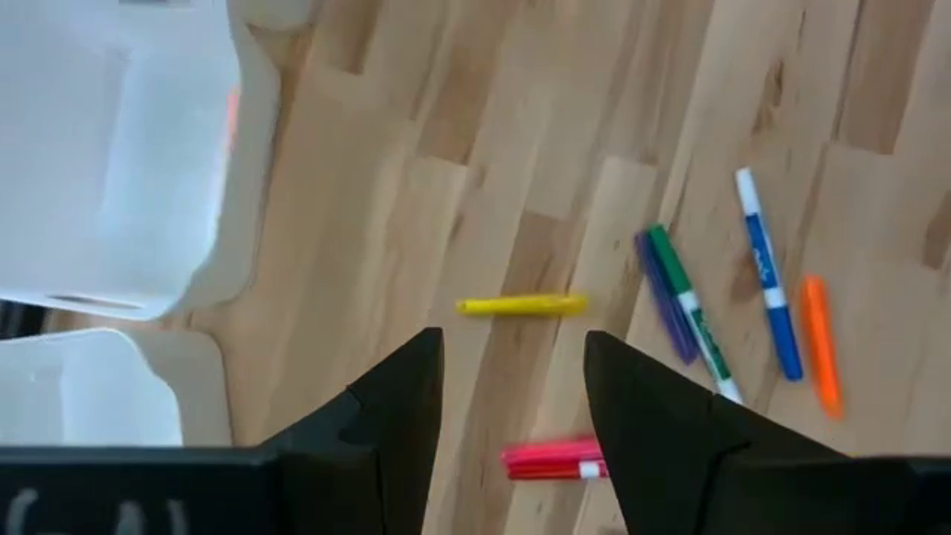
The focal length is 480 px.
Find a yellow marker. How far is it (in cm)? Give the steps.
Pixel: (520, 305)
Endpoints: (458, 304), (586, 304)
Size in the image = 586 - 458 = 128 px
Actual size ≈ 8.4 cm
Depth = focal length * actual size / size in the image = 480 * 8.4 / 128 = 31.5 cm
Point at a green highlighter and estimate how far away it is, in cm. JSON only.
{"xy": [672, 265], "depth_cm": 30.6}
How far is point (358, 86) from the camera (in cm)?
34.1
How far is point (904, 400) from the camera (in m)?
0.30
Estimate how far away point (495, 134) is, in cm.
33.0
